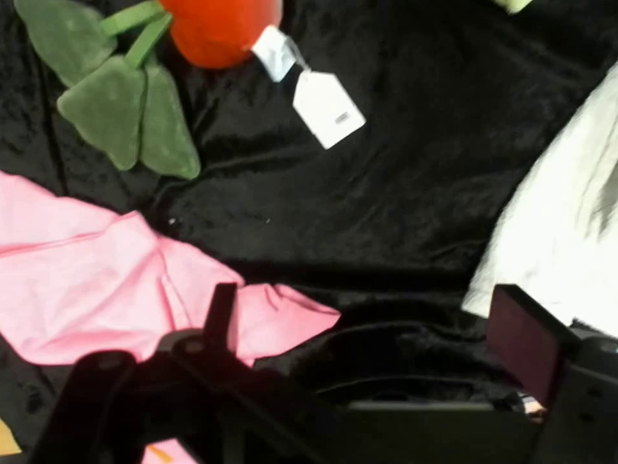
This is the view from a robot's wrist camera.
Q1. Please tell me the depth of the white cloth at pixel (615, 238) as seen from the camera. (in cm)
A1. 32.9

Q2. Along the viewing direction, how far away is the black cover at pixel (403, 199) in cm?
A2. 35.2

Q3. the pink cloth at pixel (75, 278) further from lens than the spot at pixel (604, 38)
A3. Yep.

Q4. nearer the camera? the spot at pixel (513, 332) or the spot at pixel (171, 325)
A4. spot at pixel (513, 332)

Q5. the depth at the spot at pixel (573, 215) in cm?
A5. 33.7

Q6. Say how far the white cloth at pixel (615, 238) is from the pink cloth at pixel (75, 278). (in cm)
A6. 38.8

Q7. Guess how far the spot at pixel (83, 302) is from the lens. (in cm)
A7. 35.9

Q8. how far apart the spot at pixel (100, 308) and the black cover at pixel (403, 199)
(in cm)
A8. 24.8

